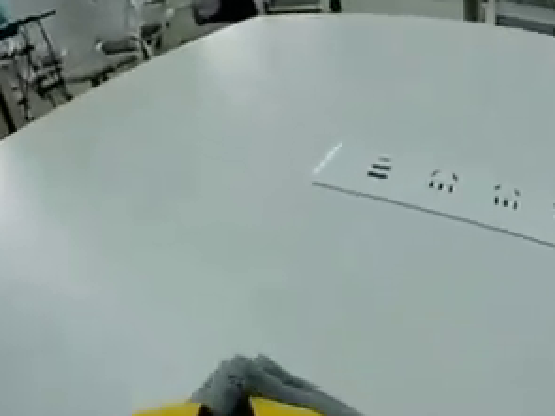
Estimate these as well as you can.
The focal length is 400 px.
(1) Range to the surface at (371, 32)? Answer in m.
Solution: 0.584 metres
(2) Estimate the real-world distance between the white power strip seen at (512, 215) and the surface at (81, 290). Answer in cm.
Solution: 24.5 centimetres
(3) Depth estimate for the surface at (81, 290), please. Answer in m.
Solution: 0.194 metres
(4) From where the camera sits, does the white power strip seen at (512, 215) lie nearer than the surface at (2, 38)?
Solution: Yes
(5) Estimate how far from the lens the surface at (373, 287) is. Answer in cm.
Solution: 17.5 centimetres
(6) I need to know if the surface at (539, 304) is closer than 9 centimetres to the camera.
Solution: No
